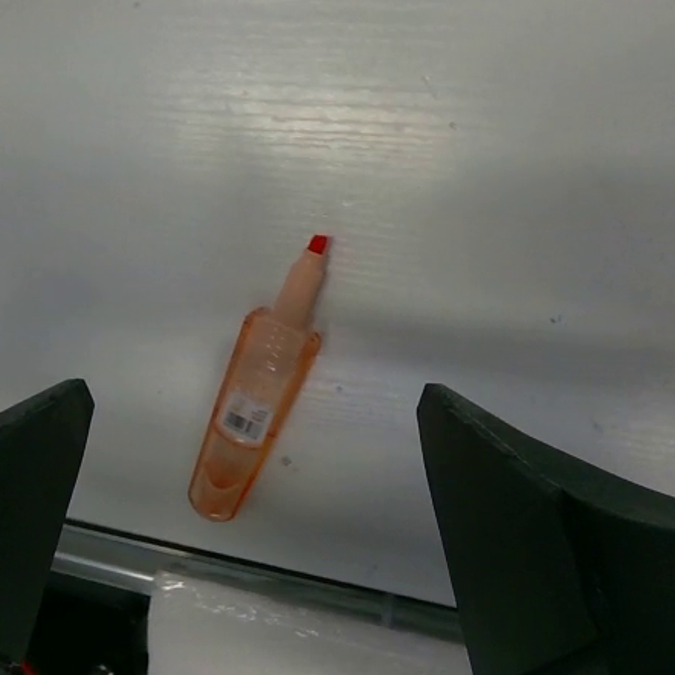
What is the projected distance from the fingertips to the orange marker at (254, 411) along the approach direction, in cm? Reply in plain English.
The fingertips would draw level with the orange marker at (254, 411) after a forward move of 2.9 cm.

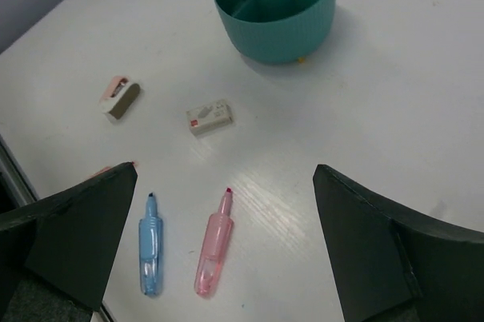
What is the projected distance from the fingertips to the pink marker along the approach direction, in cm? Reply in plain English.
The fingertips would draw level with the pink marker after a forward move of 4.2 cm.

